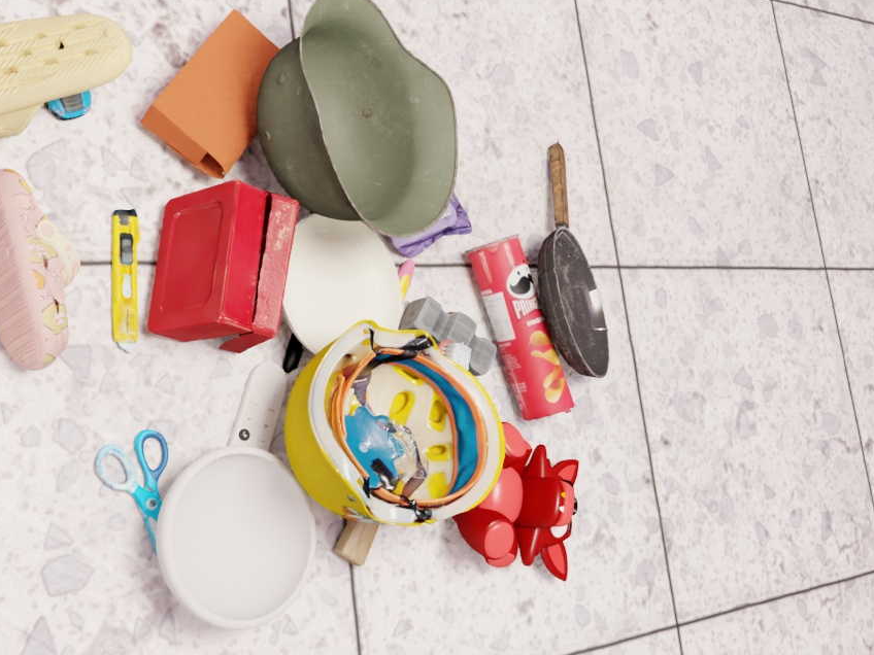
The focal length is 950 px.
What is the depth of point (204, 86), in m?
1.03
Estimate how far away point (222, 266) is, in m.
0.92
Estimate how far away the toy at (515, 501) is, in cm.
113.1
